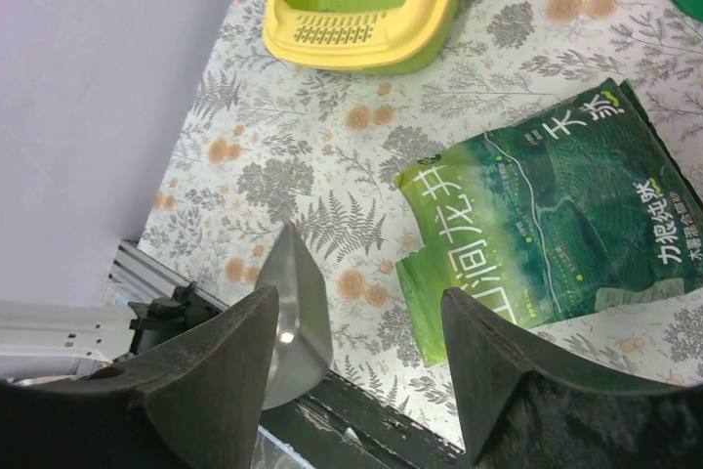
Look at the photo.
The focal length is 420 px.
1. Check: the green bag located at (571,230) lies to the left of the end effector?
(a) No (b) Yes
(a)
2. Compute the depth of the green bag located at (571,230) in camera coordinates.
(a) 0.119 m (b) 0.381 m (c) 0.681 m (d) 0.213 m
(b)
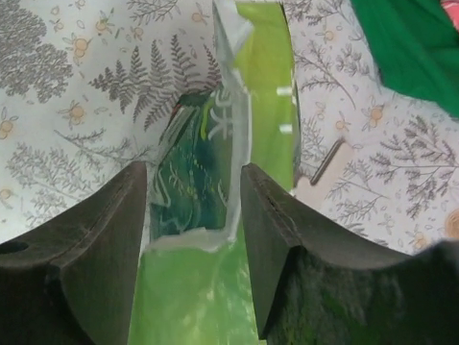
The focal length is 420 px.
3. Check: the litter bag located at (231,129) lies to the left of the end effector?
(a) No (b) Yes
(a)
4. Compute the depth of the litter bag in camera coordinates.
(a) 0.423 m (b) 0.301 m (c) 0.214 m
(c)
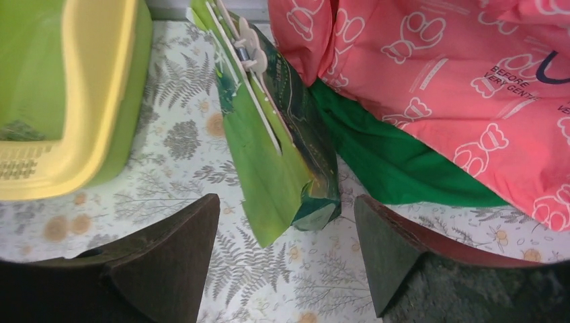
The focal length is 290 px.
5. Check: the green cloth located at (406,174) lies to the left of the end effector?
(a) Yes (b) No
(b)
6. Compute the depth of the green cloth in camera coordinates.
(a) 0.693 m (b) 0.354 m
(b)
